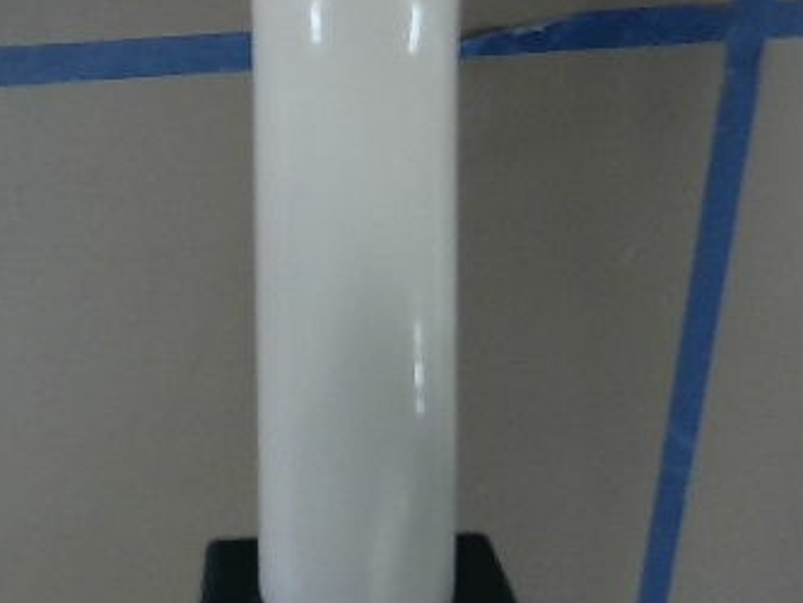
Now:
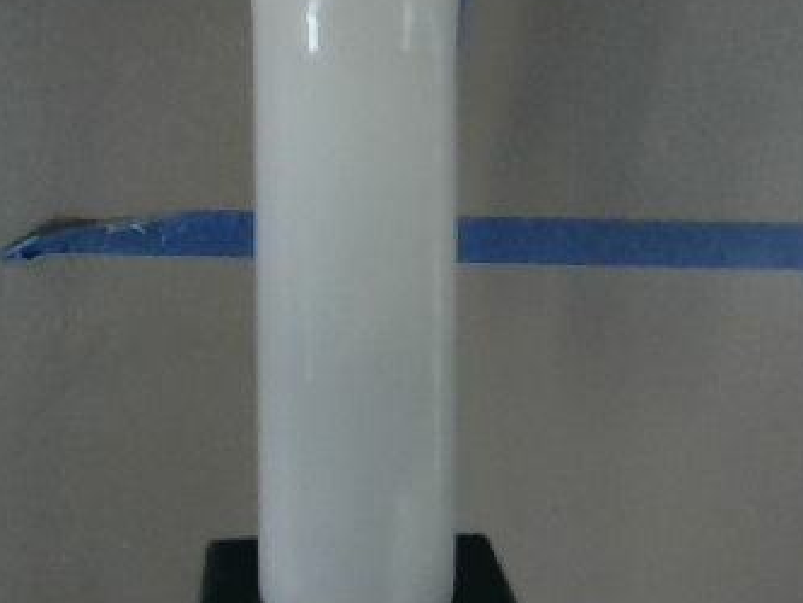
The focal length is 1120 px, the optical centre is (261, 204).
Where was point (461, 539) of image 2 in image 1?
on the gripper
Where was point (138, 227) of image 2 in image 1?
[535, 30]
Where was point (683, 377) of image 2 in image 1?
out of view
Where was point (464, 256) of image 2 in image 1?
[787, 32]
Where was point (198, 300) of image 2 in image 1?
[578, 86]
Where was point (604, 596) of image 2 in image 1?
out of view
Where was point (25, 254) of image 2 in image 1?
hidden
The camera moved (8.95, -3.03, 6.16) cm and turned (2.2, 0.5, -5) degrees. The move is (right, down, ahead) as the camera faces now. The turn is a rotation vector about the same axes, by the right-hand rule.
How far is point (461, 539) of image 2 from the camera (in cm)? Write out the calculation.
Match in image 1: it moves with the camera, so can't triangulate
Depth ≈ 15.7 cm
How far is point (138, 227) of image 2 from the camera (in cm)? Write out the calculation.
Match in image 1: (535, 30)
Lens distortion: small
Without the rotation = (535, 30) rotated by (-2.2, -0.5, 5) degrees = (536, 98)
Parallax in x = 536 − 138 = 398 px
Pixels from centre = 536 − 261 = 275 px
Depth = (focal length × move right − pixels from centre × move ahead) ÷ parallax = (1120 × 8.95 − 275 × 6.16) ÷ 398 = (10024 − 1694) ÷ 398 = 8330 ÷ 398 = 20.9 cm
